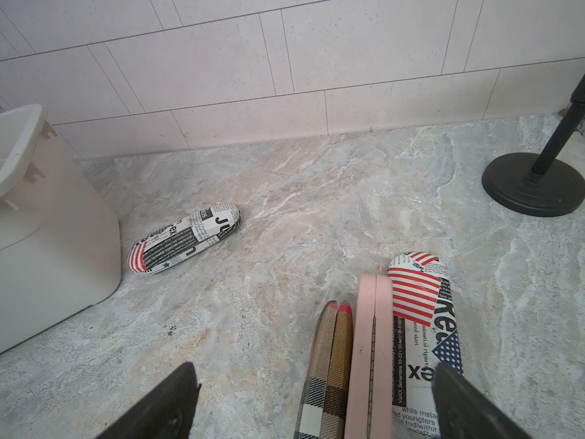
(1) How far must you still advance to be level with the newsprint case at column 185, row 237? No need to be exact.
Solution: 240 mm.
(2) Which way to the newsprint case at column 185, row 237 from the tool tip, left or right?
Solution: Left.
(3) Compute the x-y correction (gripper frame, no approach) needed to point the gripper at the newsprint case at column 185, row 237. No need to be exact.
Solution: 176 mm left; 71 mm down.
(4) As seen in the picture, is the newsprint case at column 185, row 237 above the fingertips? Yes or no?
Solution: Yes.
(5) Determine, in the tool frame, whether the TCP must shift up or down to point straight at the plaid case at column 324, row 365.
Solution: Down.
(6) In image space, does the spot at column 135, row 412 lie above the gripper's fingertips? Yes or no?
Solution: No.
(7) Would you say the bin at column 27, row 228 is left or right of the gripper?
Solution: Left.
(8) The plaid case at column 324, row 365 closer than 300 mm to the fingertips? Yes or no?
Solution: Yes.
